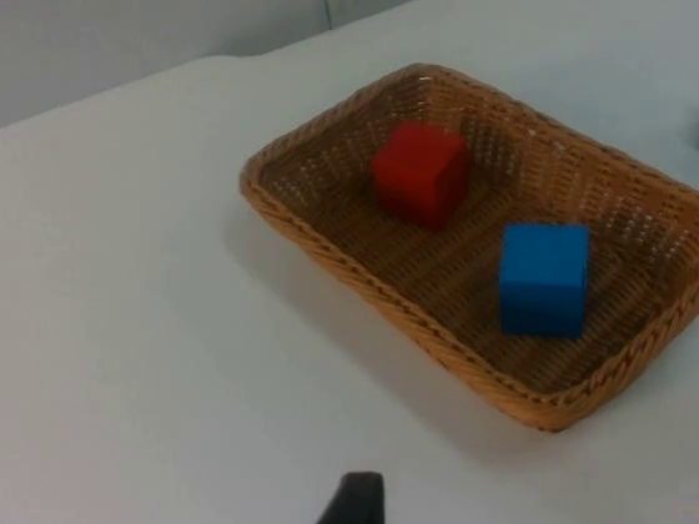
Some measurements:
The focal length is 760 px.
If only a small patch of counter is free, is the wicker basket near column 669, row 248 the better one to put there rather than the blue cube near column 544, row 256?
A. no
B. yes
A
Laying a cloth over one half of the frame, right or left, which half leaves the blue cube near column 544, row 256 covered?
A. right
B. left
A
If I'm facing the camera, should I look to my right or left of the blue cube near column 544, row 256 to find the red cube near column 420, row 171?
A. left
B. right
B
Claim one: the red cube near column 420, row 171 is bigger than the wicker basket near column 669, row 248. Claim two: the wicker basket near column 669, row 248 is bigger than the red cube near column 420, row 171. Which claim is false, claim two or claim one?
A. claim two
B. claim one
B
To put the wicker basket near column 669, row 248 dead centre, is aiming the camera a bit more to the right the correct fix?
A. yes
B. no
A
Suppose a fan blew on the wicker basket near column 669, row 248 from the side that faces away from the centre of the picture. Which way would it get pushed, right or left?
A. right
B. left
B
